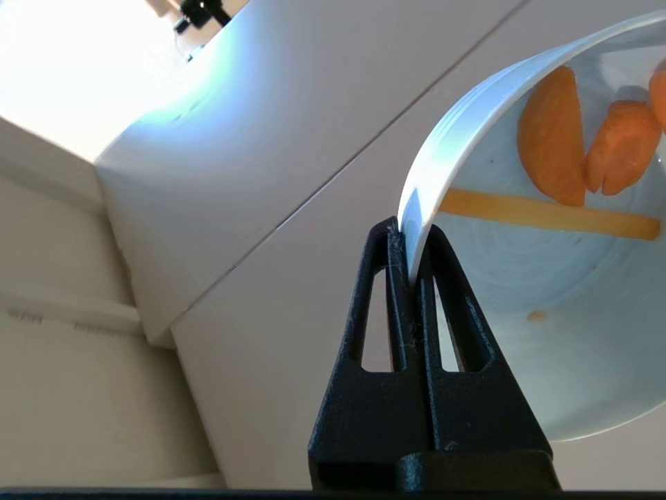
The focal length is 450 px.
Query: Compared to the surface at (632, 453), how much farther from the lens is the surface at (165, 136)?
Result: approximately 0.376 metres
Query: Compared to the surface at (302, 426), how much farther from the lens is the surface at (341, 111)?
Result: approximately 0.112 metres
Query: Compared to the surface at (612, 455), how much farther from the lens is the surface at (1, 175)?
Result: approximately 0.289 metres
Query: distance from camera to the surface at (124, 249)?
Result: approximately 0.599 metres
Query: How much is the distance from the surface at (1, 175) to the surface at (302, 426)?
Result: approximately 0.465 metres
Query: Give the 3D distance separating the surface at (612, 455) and the surface at (124, 249).
Result: approximately 0.566 metres
